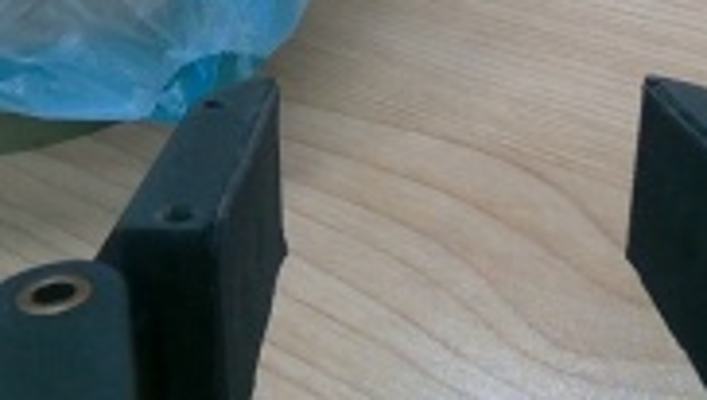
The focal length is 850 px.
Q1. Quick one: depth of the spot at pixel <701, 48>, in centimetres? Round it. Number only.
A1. 19

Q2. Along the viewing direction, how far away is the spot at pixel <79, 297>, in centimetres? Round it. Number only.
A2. 7

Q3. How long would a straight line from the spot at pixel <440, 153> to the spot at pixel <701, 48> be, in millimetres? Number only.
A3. 67

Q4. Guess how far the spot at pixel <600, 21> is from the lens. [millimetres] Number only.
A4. 208

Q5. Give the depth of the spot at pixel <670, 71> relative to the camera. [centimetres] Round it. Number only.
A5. 19

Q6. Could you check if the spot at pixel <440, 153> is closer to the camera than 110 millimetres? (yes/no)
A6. no

